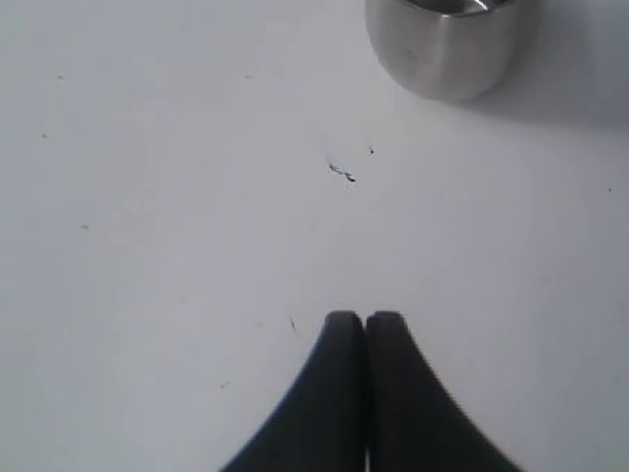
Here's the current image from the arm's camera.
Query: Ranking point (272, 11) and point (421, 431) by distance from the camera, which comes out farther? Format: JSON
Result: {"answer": "point (272, 11)"}
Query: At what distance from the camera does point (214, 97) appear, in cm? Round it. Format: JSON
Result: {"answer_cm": 33}
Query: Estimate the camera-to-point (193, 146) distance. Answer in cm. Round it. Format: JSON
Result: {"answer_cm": 32}
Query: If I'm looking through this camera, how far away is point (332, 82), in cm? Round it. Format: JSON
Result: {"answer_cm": 32}
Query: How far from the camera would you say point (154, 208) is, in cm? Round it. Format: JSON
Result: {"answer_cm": 31}
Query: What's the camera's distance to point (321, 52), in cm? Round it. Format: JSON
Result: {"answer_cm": 33}
